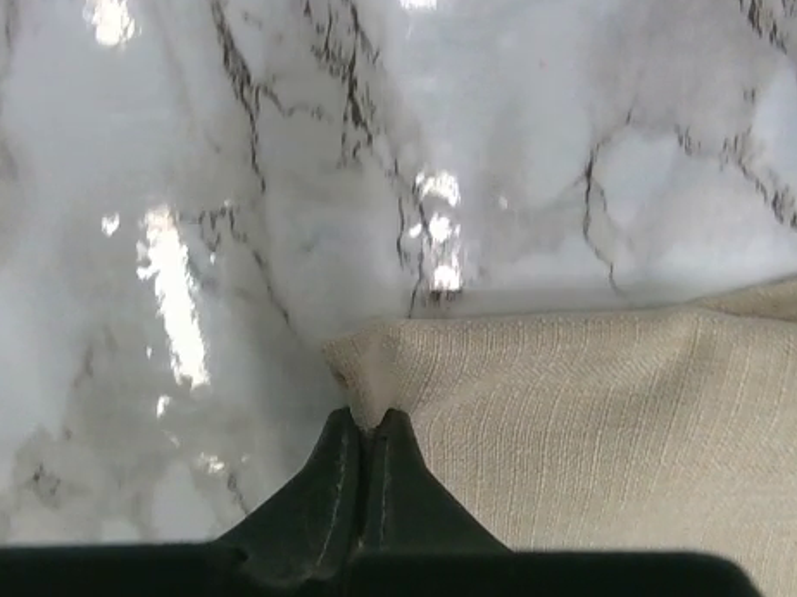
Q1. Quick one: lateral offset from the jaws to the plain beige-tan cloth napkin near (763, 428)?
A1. 9.3 centimeters to the right

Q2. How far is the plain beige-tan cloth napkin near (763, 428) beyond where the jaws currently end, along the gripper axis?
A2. 0.5 centimeters

